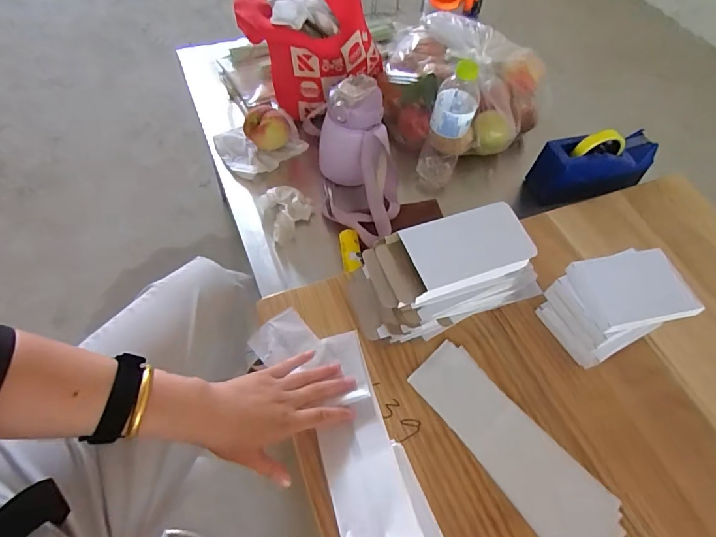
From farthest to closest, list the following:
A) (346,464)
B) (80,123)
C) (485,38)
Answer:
(80,123) → (485,38) → (346,464)

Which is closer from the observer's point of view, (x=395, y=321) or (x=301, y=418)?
(x=301, y=418)

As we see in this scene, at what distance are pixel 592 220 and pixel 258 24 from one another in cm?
63.9

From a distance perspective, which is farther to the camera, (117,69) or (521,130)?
(117,69)

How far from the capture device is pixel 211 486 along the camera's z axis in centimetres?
89.2

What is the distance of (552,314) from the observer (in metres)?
0.548

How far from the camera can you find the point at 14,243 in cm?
118.7

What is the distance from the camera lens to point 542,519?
0.473 m

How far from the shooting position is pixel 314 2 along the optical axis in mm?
713

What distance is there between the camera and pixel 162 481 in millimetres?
535

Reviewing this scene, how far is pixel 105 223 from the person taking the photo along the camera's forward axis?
49.67 inches

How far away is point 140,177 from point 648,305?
138.4 cm

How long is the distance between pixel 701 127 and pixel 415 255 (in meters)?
1.662

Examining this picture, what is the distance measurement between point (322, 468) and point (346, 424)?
51 mm

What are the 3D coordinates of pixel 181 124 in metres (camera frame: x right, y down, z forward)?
(-0.660, -0.540, 1.609)

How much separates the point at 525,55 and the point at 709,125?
1257 millimetres

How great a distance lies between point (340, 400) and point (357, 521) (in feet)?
0.390

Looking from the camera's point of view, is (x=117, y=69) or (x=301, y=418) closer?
(x=301, y=418)

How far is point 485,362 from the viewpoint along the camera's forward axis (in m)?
0.578

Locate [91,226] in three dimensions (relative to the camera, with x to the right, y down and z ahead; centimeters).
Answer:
(-76.1, -12.1, 124.0)

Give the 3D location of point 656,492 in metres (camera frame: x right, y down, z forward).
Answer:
(0.336, 0.250, 0.510)

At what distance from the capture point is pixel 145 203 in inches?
53.16

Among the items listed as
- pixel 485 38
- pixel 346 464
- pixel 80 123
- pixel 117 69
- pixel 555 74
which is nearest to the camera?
pixel 346 464
